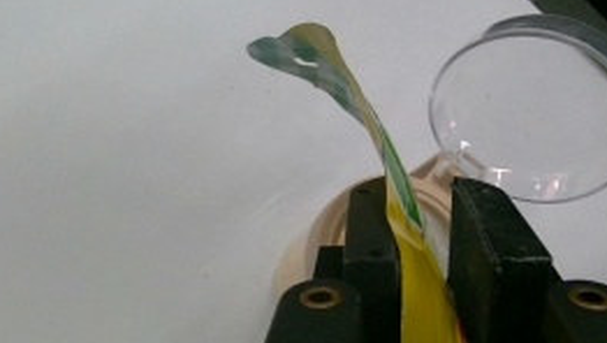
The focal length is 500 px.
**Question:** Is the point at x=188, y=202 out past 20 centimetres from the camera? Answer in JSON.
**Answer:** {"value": true}

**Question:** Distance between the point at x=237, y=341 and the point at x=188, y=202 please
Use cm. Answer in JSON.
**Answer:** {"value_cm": 8.2}

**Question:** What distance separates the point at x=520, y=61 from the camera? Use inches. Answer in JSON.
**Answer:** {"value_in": 7.1}

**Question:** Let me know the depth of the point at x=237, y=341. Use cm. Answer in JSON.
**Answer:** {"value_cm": 27.3}

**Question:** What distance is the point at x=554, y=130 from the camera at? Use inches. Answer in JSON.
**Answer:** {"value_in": 7.6}

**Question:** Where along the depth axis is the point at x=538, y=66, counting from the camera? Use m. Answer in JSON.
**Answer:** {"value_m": 0.177}

